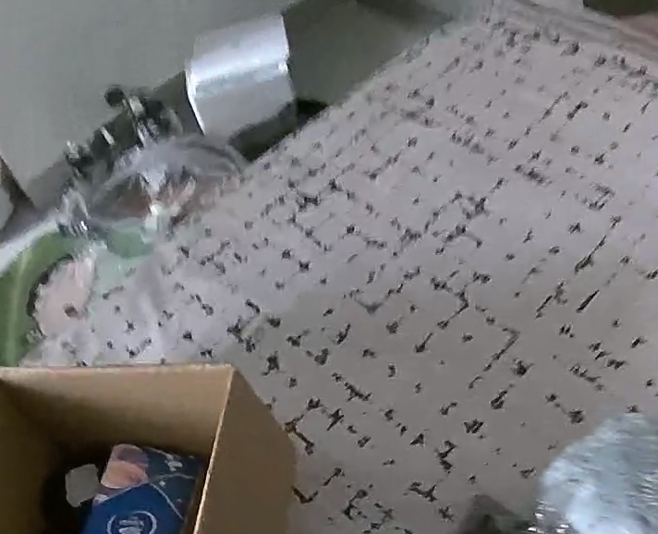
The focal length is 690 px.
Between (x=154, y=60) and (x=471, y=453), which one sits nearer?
(x=471, y=453)

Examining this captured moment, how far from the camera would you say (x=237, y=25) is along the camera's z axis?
140.9 cm

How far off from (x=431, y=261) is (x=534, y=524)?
8.29 inches

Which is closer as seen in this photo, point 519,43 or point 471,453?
point 471,453

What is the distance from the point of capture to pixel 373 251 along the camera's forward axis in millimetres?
453

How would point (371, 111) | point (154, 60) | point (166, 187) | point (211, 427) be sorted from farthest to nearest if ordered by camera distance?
point (154, 60)
point (166, 187)
point (371, 111)
point (211, 427)

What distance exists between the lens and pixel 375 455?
35.7 cm

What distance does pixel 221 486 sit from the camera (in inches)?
10.49

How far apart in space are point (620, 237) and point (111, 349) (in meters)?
0.340

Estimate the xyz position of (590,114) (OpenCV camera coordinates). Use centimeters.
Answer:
(19.4, -12.0, 48.5)

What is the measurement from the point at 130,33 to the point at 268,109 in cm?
35.2

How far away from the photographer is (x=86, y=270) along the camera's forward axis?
1194mm

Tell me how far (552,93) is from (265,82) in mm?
858

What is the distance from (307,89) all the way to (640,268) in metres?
1.142

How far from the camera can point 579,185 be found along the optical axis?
1.457 ft

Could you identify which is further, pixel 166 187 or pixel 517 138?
pixel 166 187

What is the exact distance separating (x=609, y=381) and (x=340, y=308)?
0.167 m

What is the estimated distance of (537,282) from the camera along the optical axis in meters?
0.407

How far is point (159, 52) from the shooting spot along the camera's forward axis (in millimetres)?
1411

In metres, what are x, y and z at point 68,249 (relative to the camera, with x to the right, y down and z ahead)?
(-0.491, -0.044, 1.248)

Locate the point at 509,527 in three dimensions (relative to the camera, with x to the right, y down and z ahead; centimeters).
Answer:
(7.6, 10.6, 26.5)

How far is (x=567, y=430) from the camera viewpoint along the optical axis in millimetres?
341

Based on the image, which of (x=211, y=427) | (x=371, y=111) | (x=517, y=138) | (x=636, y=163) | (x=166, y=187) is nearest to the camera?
(x=211, y=427)
